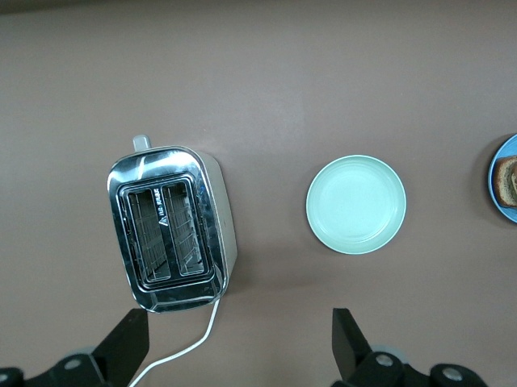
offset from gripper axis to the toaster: left 5 in / up 1 in
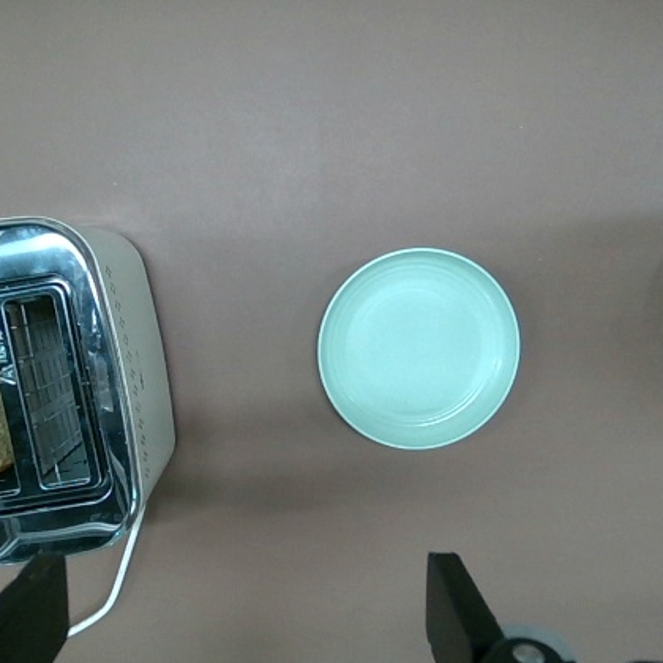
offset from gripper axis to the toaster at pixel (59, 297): left 6 in / up 3 in
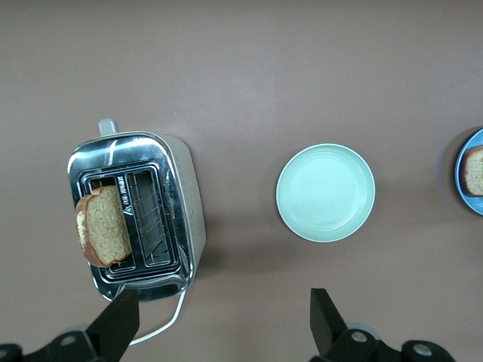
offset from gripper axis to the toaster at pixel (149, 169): left 5 in / up 2 in
